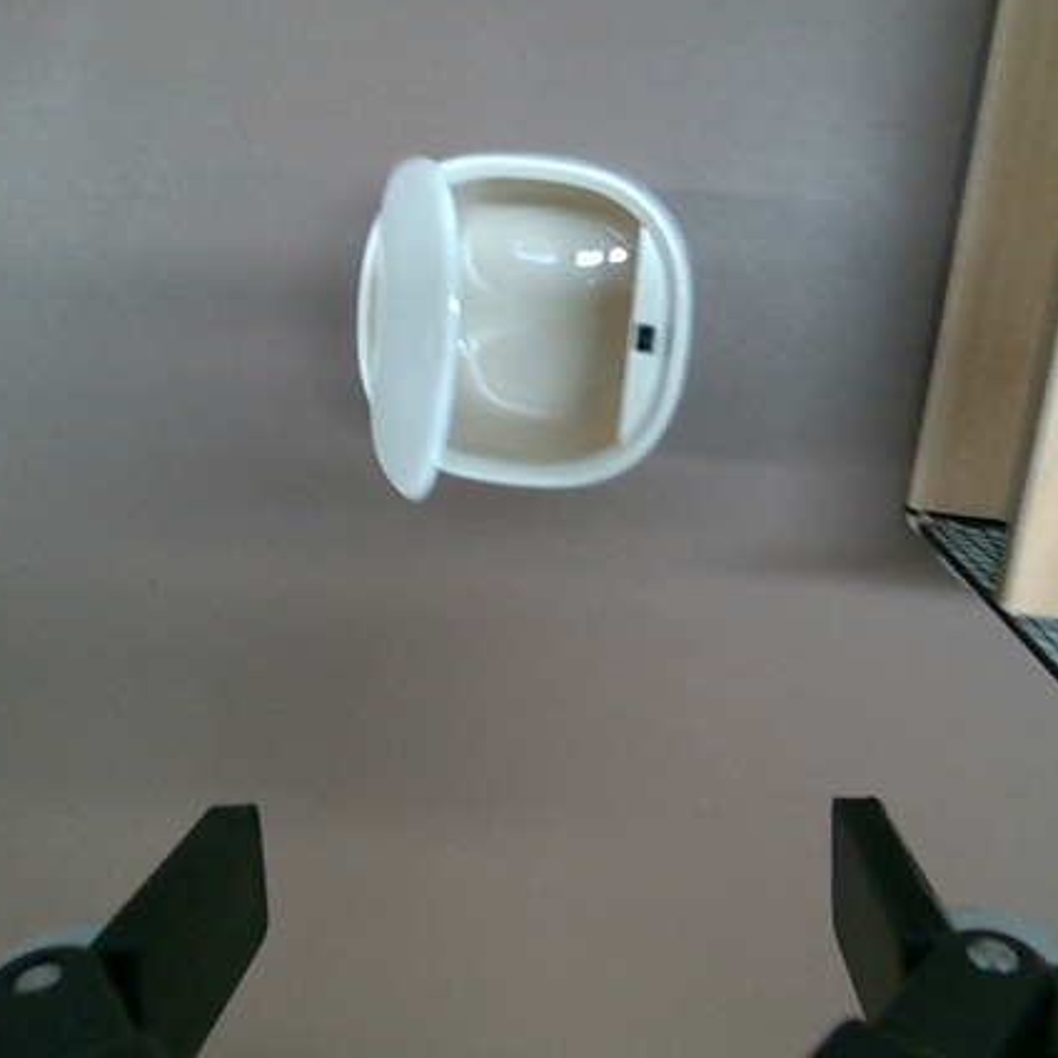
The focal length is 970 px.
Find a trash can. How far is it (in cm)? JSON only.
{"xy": [527, 330], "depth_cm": 51.3}
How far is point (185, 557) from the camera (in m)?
0.554
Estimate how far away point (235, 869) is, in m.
0.129
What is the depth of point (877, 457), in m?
0.524
